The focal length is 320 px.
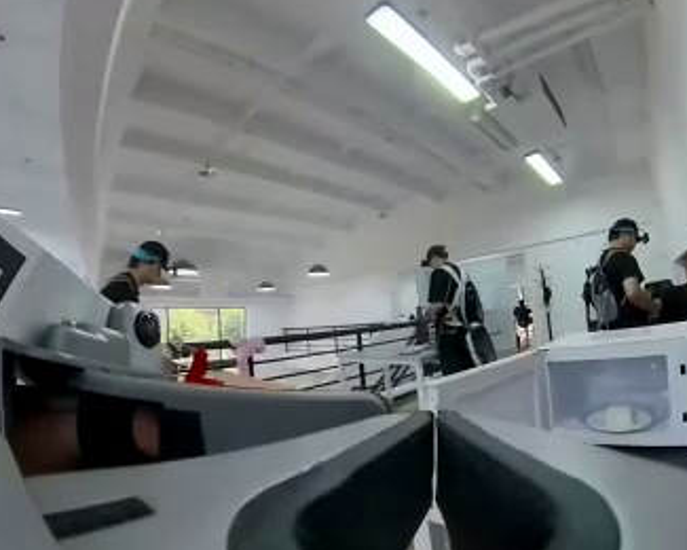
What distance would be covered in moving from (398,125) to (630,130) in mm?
3025

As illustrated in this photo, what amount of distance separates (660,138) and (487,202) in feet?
10.06

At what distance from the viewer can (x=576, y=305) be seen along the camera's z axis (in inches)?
153.99

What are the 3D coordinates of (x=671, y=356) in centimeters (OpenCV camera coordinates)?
(64.4, 18.6, 41.7)

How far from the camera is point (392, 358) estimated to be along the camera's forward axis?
315.6 centimetres

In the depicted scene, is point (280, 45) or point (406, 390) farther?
point (406, 390)

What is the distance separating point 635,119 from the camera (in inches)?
96.29

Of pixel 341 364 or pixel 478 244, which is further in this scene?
pixel 478 244

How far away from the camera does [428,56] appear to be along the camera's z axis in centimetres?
187.3

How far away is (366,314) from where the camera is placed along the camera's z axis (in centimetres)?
522.1

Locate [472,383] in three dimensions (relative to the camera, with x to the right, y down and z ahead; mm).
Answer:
(233, 210, 547)

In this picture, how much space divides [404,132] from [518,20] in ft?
7.70

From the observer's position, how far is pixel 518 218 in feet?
15.16

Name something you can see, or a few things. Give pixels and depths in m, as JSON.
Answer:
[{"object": "microwave", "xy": [685, 350], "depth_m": 0.391}, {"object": "plate", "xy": [622, 417], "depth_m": 0.510}]

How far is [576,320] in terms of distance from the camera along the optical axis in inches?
153.12

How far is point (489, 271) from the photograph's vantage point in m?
4.85

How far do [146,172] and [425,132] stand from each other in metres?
4.04

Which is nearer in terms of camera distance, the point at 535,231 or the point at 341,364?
the point at 341,364
